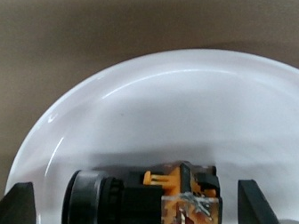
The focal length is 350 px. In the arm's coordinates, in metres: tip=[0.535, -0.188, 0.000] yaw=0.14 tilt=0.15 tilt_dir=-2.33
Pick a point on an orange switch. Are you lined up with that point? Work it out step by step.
Orange switch: pixel (143, 218)
Spot straight below the gripper: (135, 186)
Offset right in the image ≈ 0.007 m
Offset up in the image ≈ -0.001 m
Image right, in the arm's axes = (cos(yaw), sin(yaw)) = (cos(0.14), sin(0.14)) = (0.990, 0.140)
Image up, in the arm's axes = (-sin(yaw), cos(yaw)) = (-0.140, 0.990)
Move = offset right · image right + offset up · image up = 0.007 · (0.990, 0.140) + (-0.001) · (-0.140, 0.990) = (0.007, 0.000) m
New position = tip + move = (0.535, -0.188) + (0.007, 0.000) = (0.542, -0.188) m
Distance to move = √(0.007² + 0.000²) = 0.007 m
Lined up (within 0.02 m)? 0.007 < 0.02, so yes
